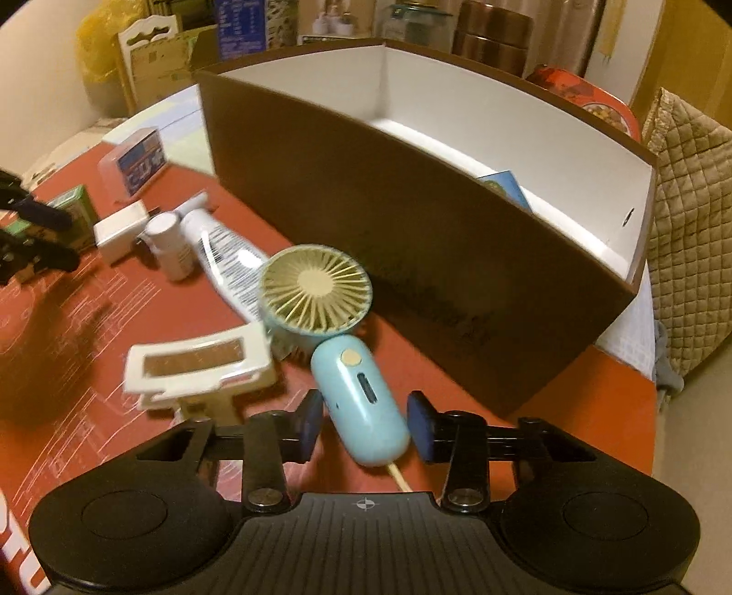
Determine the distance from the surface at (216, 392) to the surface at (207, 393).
0.005 m
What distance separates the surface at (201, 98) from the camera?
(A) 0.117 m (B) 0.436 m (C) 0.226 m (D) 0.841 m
C
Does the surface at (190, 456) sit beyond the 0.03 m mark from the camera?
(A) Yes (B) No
A
